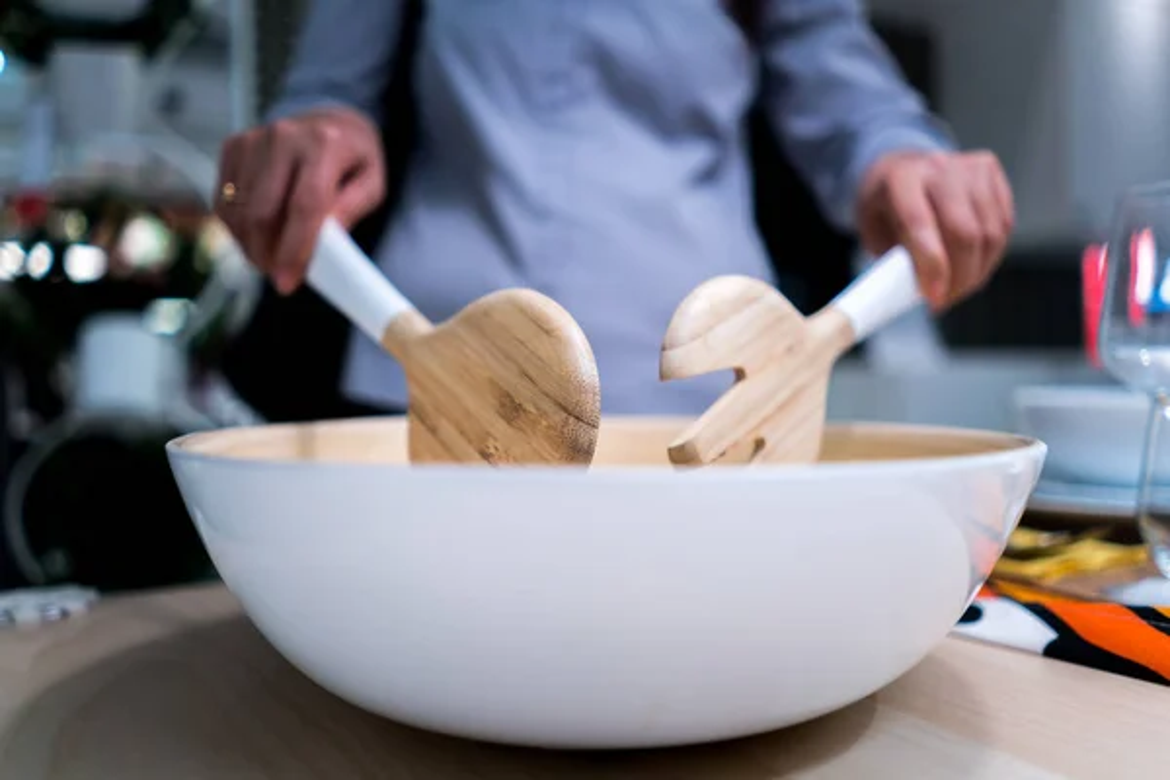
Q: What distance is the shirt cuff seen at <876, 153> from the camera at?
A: Roughly 41.4 in.
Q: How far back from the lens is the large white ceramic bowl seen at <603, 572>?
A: Somewhere near 21.9 in.
